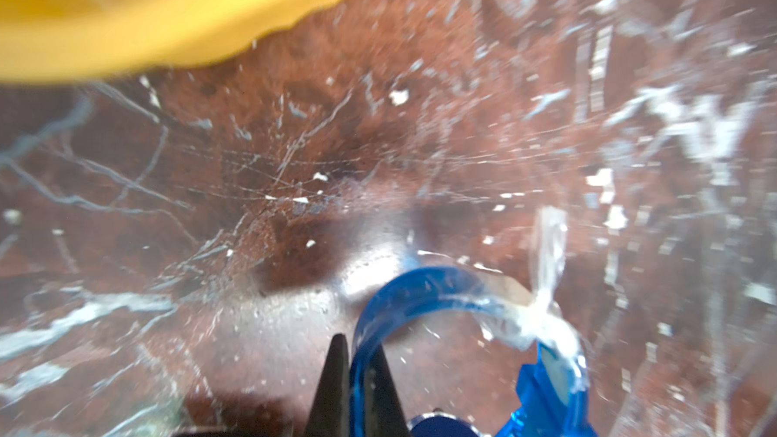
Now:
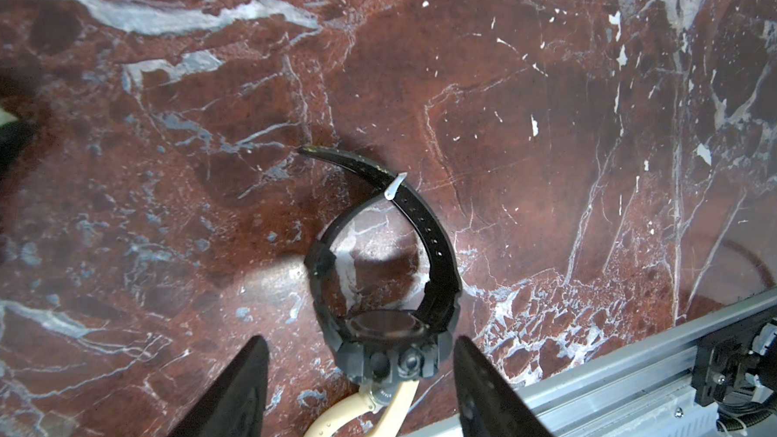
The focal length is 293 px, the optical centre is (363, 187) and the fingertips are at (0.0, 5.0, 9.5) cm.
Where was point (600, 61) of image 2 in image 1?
[580, 233]
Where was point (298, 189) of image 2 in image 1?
out of view
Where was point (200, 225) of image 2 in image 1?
out of view
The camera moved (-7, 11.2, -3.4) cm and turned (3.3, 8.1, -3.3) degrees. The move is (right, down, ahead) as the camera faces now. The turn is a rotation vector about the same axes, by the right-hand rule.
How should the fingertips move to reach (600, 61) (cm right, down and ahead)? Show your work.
Same point in image 1: (580, 233)
Lens distortion: small
Corrected for the turn = (580, 233) rotated by (-3.3, -8.1, 3.3) degrees = (520, 256)
Shift in y = 256 - 61 = 195 px
Pixels from centre = 256 - 187 = 69 px
Depth = (focal length * move down - pixels from centre * move ahead) / shift = (293 * 11.2 - 69 * (-3.4)) / 195 = (3281.6 - (-234.6)) / 195 = 3516.2 / 195 = 18.0 cm
Right of the camera: about 14.6 cm
Down from the camera: about -7.3 cm
From the fingertips = (right, down, depth) - fingertips = (14.6, -7.3, 18.0) - (0.0, 5.0, 9.5) = (14.6, -12.3, 8.5) cm
Between the fingers? no
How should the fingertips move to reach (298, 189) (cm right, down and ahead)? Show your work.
Same point in image 1: out of view, so can't triangulate
Estimated depth: about 14.1 cm
Right of the camera = (x - centre x) * depth / focal length = (298 - 363) * 14.1 / 293 = -3.1 cm
Down from the camera = (y - centre y) * depth / focal length = (189 - 187) * 14.1 / 293 = 0.1 cm
From the fingertips = (right, down, depth) - fingertips = (-3.1, 0.1, 14.1) - (0.0, 5.0, 9.5) = (-3.1, -4.9, 4.6) cm
Between the fingers? no
